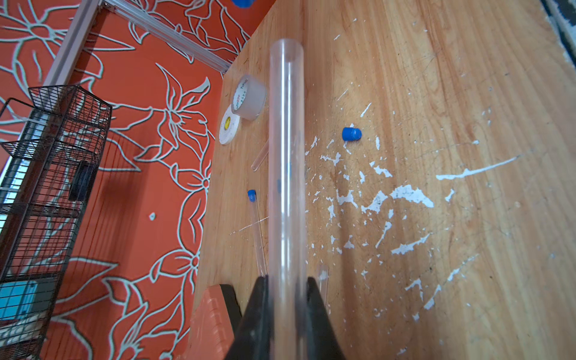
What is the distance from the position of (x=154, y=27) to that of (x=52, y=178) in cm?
52.9

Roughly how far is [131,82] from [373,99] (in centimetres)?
71.8

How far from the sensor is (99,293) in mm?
471

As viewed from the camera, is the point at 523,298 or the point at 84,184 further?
the point at 84,184

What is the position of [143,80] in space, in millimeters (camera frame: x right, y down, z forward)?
(-470, -277, 638)

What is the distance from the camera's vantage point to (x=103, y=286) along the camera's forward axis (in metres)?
0.478

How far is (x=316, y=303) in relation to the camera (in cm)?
7.0

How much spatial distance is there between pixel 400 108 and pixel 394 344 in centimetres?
21.3

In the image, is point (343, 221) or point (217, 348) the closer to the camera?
point (343, 221)

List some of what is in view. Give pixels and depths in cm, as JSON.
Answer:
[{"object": "counter", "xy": [466, 93], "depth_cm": 17.4}]

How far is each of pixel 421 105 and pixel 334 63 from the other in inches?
6.32

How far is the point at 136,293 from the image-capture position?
51.3 cm

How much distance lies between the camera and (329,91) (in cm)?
30.9

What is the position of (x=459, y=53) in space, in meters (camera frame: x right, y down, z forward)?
(0.154, -0.104, 0.185)

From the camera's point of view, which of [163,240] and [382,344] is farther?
[163,240]

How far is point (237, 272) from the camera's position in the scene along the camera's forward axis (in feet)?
1.356

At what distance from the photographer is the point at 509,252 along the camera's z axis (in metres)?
0.138

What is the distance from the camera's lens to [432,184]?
181 millimetres
